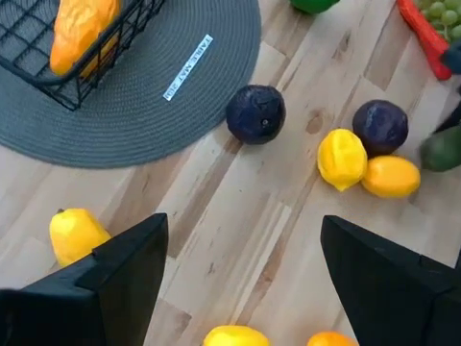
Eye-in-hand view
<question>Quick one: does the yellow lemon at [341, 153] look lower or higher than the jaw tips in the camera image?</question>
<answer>higher</answer>
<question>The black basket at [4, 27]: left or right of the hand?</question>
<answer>left</answer>
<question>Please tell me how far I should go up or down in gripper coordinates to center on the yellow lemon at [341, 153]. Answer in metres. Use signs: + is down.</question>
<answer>0.037</answer>
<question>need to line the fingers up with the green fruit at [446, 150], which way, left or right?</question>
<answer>right</answer>
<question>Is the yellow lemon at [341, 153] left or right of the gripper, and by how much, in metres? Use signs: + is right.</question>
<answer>0.118</answer>
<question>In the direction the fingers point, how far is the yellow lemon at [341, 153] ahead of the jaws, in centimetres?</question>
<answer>23.2</answer>
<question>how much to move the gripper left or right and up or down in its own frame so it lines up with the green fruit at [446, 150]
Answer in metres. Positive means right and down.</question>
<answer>[0.247, 0.039]</answer>
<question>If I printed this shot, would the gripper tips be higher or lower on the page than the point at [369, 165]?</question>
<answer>lower</answer>
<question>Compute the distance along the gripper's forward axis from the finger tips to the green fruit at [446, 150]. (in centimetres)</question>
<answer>25.0</answer>
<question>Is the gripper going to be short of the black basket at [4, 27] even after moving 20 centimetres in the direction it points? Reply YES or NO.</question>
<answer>YES</answer>
